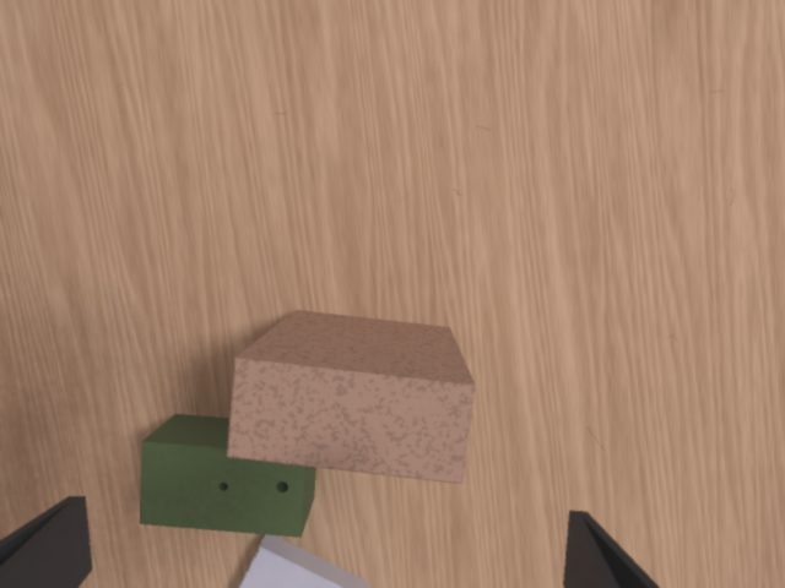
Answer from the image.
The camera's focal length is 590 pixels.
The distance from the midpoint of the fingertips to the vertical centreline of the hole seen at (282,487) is 0.08 m.
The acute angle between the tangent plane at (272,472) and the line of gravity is 90°.
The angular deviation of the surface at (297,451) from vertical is 90°.
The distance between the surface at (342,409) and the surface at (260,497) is 0.11 m.
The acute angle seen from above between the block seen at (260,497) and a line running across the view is 4°.
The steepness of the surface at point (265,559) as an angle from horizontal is 2°.
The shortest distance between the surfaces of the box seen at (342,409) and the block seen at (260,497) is 0.03 m.
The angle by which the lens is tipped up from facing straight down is 7°.
